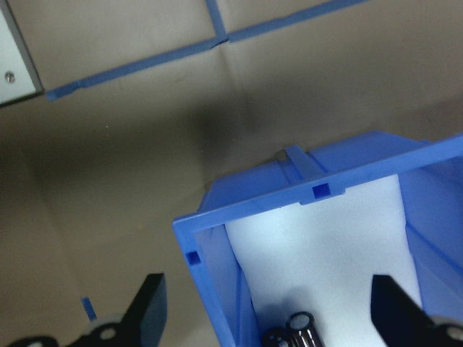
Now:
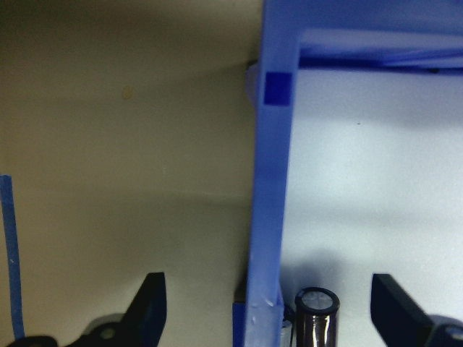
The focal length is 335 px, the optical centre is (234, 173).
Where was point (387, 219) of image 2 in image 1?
[328, 254]
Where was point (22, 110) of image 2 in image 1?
[80, 255]
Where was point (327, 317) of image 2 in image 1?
[308, 331]
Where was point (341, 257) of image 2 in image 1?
[309, 287]
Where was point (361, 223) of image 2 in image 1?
[312, 262]
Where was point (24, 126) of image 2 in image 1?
[84, 264]
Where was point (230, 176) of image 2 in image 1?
hidden
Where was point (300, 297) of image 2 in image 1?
[288, 323]
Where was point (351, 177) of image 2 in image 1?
[294, 235]
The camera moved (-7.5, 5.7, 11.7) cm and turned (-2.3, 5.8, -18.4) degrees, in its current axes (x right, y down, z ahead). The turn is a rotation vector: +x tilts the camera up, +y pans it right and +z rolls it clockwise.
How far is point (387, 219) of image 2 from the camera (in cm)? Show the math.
Same point in image 1: (328, 254)
Lens distortion: small
With the camera's turn undone = (328, 254) rotated by (2.3, -5.8, 18.4) degrees = (265, 258)
Disparity in x = 265 - 387 = -122 px
Pixels from centre = 265 - 234 = 31 px
Depth = (focal length · move right - pixels from centre · move ahead) / disparity = (335 · (-7.5) - 31 · 11.7) / (-122) = (-2512.5 - 362.7) / (-122) = -2875.2 / (-122) = 23.6 cm
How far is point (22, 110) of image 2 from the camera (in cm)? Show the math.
Same point in image 1: (80, 255)
Lens distortion: small
With the camera's turn undone = (80, 255) rotated by (2.3, -5.8, 18.4) degrees = (21, 185)
Disparity in y = 185 - 110 = 75 px
Pixels from centre = 185 - 173 = 12 px
Depth = (focal length · move down - pixels from centre · move ahead) / disparity = (335 · 5.7 - 12 · 11.7) / 75 = (1909.5 - 140.4) / 75 = 1769.1 / 75 = 23.6 cm
